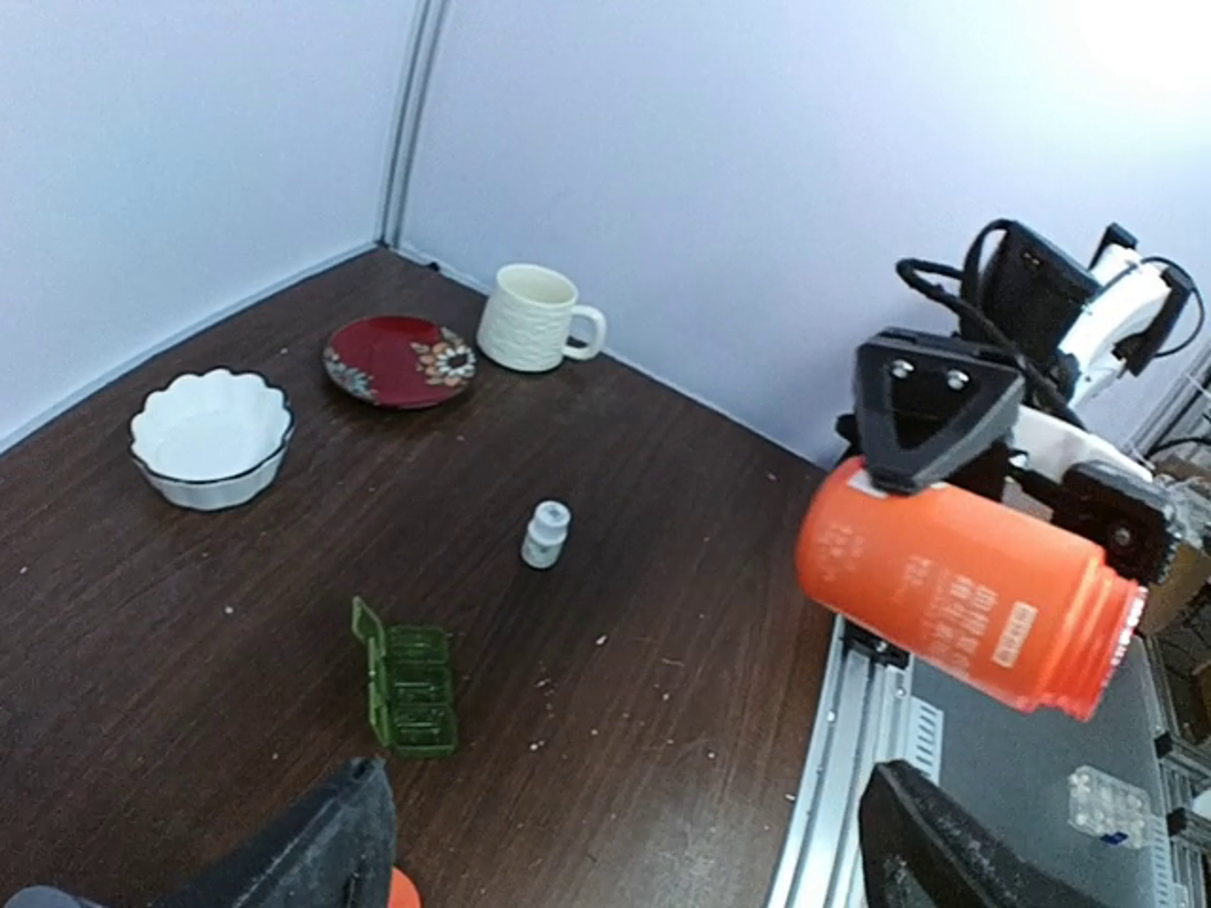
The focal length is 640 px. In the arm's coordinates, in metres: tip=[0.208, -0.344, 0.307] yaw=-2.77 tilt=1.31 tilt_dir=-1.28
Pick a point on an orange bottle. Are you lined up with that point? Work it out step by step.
Orange bottle: pixel (1007, 600)
Where the gripper would land if lowered vertically: below the picture
Error right in the picture ≈ 0.100 m
Error up in the picture ≈ 0.052 m
Picture right, in the arm's axes = (cos(yaw), sin(yaw)) = (cos(-2.77), sin(-2.77)) = (-0.932, -0.363)
Picture up, in the arm's axes = (-sin(yaw), cos(yaw)) = (0.363, -0.932)
Move = error right × picture right + error up × picture up = 0.100 × (-0.932, -0.363) + 0.052 × (0.363, -0.932) = (-0.074, -0.085) m
Target = tip + move = (0.208, -0.344) + (-0.074, -0.085) = (0.134, -0.429) m
Length of the move = √((-0.074)² + (-0.085)²) = 0.113 m
Lined up (within 0.02 m)? 0.113 ≥ 0.02, so no
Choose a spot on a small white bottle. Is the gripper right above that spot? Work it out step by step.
Small white bottle: pixel (549, 528)
Where the gripper would land if lowered vertically: below the picture
Error right in the picture ≈ 0.012 m
Error up in the picture ≈ 0.298 m
Picture right, in the arm's axes = (cos(yaw), sin(yaw)) = (cos(-2.77), sin(-2.77)) = (-0.932, -0.363)
Picture up, in the arm's axes = (-sin(yaw), cos(yaw)) = (0.363, -0.932)
Move = error right × picture right + error up × picture up = 0.012 × (-0.932, -0.363) + 0.298 × (0.363, -0.932) = (0.097, -0.282) m
Target = tip + move = (0.208, -0.344) + (0.097, -0.282) = (0.305, -0.626) m
Length of the move = √(0.097² + (-0.282)²) = 0.298 m
Lined up (within 0.02 m)? 0.298 ≥ 0.02, so no
